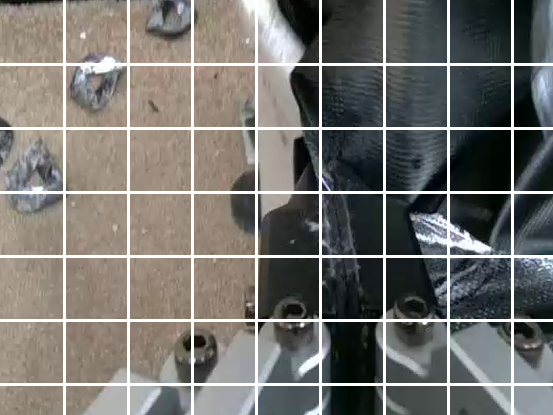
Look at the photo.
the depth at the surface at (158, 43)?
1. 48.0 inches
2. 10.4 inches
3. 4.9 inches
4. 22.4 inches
4. 22.4 inches
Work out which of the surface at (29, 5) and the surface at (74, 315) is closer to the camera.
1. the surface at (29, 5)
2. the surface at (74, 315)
2. the surface at (74, 315)
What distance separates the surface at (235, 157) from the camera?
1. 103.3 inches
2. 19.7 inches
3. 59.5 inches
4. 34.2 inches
2. 19.7 inches
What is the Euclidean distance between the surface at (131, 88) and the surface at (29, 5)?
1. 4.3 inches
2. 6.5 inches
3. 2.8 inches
2. 6.5 inches
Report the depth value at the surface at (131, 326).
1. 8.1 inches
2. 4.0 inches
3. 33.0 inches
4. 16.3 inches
4. 16.3 inches
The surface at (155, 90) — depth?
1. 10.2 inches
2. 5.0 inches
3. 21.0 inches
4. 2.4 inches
3. 21.0 inches
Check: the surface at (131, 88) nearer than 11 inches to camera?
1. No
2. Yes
1. No
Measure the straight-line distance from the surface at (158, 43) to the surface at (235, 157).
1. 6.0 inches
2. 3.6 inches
1. 6.0 inches
